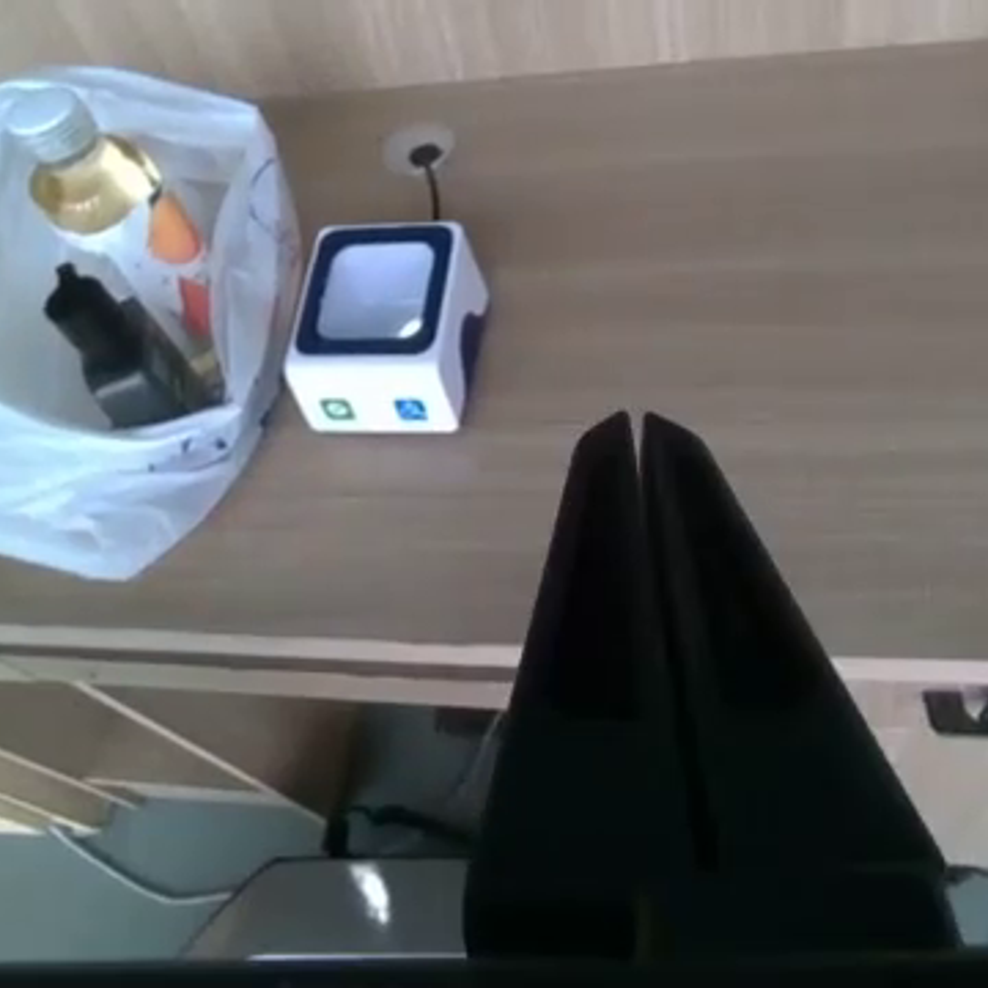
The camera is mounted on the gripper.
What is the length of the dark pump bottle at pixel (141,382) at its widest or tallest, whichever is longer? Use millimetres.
around 91 millimetres
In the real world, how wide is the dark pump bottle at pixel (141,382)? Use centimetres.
around 4.5 centimetres
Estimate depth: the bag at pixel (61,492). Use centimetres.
around 47.2 centimetres
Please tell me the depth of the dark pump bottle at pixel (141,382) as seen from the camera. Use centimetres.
around 46.7 centimetres
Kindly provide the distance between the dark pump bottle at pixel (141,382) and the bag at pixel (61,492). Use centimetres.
around 7.3 centimetres
